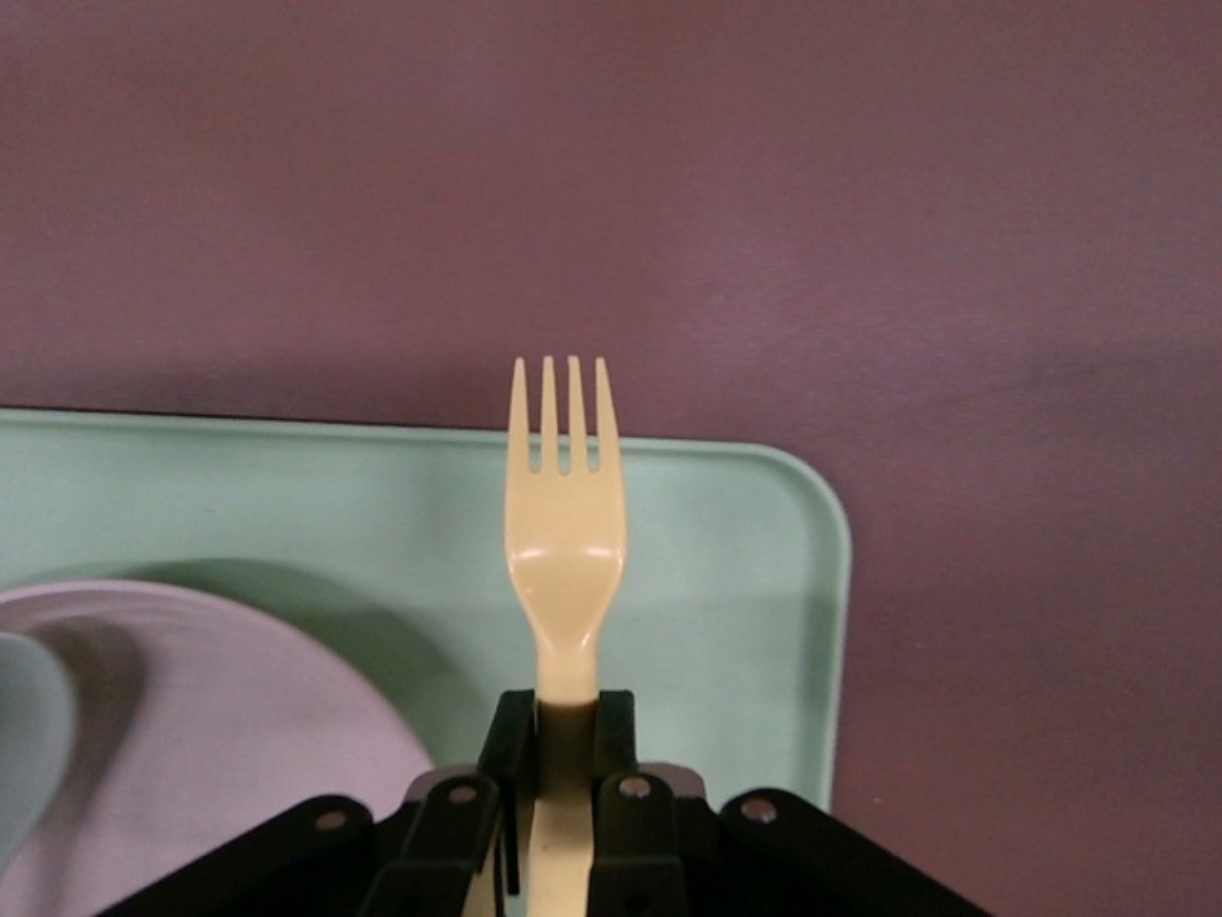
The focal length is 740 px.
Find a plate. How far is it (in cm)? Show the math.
Position in the image: (222, 717)
Endpoints: (75, 748), (421, 748)
Size in pixels = 421 - 75 = 346 px
Physical size: about 10.6 cm
Depth = focal length * physical size / size in pixels = 740 * 10.6 / 346 = 22.7 cm
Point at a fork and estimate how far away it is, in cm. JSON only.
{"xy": [566, 516], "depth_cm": 15.0}
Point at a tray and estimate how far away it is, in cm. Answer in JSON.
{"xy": [358, 533], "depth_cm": 23.0}
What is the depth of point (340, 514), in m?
0.229
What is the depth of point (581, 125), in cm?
22.5
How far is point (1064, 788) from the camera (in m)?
0.254
